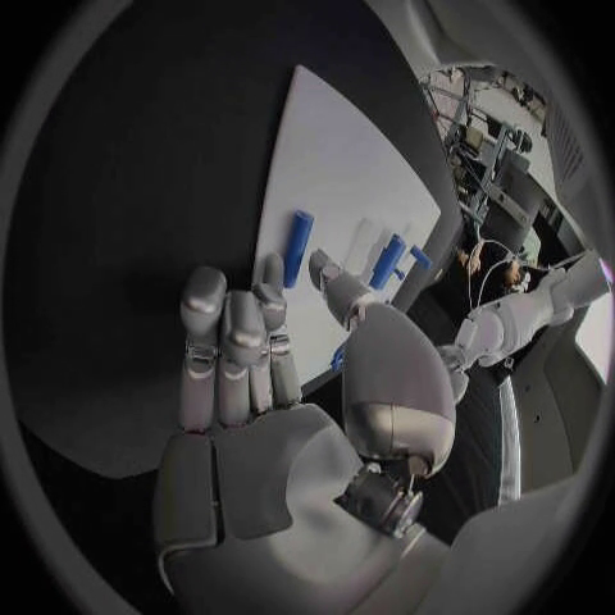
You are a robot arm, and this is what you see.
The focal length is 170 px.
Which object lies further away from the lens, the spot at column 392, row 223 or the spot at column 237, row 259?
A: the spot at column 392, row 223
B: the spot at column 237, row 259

A: the spot at column 392, row 223

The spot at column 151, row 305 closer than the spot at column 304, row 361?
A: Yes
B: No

A: Yes

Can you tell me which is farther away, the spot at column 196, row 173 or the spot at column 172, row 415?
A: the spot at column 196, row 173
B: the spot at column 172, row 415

B: the spot at column 172, row 415

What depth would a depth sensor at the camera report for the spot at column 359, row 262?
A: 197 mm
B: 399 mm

A: 197 mm

